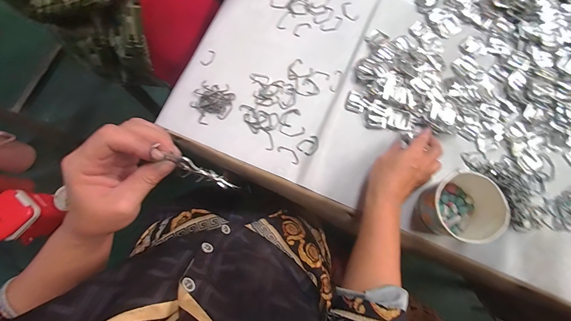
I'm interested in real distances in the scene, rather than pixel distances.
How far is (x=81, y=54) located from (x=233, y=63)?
369 millimetres

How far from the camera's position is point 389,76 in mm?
466

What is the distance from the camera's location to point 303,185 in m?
0.44

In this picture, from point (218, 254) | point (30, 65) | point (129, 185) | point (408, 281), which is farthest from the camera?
point (30, 65)

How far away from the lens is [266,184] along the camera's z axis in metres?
0.46

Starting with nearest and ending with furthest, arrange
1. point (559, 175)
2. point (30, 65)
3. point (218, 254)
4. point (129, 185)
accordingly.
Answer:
point (129, 185) < point (218, 254) < point (559, 175) < point (30, 65)

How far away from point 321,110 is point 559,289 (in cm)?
43.7

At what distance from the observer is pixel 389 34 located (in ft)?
1.63

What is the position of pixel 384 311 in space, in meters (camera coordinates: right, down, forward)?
(0.110, 0.168, 0.310)

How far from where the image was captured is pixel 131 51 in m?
0.57

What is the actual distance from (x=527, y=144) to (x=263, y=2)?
1.676ft

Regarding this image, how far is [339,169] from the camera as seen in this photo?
45.3 cm

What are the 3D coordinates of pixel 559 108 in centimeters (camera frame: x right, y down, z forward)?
(45.0, -8.6, 45.8)

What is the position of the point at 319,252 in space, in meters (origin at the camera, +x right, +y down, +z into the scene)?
(0.063, 0.169, 0.509)

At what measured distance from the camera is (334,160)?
0.46 m

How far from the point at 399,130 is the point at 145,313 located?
1.378ft

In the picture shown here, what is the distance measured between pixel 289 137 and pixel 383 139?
0.15m

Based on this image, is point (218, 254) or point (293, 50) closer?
point (218, 254)

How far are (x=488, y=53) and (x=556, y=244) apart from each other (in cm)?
32.7

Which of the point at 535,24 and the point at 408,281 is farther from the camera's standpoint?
the point at 408,281

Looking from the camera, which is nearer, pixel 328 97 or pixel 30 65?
pixel 328 97

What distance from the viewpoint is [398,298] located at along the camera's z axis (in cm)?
31.8

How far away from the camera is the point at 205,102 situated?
0.47 m
